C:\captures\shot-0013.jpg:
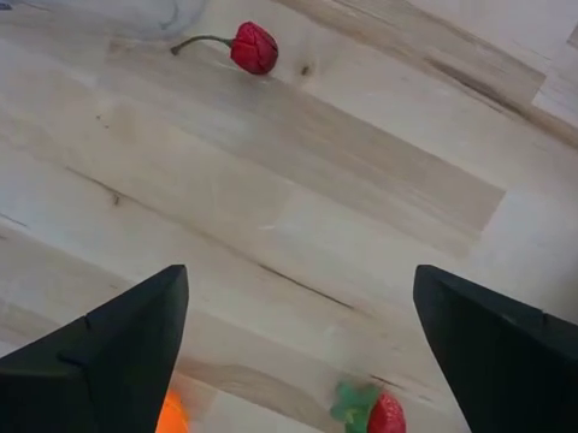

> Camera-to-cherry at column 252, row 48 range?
0.178 m
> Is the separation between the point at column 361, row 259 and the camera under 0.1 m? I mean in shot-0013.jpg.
no
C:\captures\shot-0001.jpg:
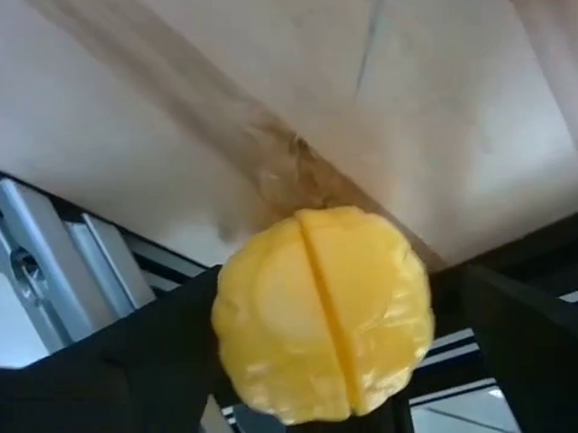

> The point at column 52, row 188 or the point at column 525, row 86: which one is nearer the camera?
the point at column 525, row 86
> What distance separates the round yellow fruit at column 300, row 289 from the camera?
0.077 m
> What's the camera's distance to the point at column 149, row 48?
0.067 m
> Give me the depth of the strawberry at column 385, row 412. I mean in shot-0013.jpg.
0.214 m
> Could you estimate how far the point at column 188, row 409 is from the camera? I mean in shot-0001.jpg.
0.079 m
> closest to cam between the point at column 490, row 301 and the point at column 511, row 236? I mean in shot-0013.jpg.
the point at column 490, row 301
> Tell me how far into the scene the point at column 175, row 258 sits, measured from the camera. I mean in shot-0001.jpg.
0.111 m
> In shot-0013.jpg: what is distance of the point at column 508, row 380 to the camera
0.075 m
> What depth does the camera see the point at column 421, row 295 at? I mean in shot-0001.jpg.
0.082 m
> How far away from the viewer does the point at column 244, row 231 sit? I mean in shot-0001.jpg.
0.105 m
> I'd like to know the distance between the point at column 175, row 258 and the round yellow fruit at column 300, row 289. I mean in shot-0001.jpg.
0.048 m
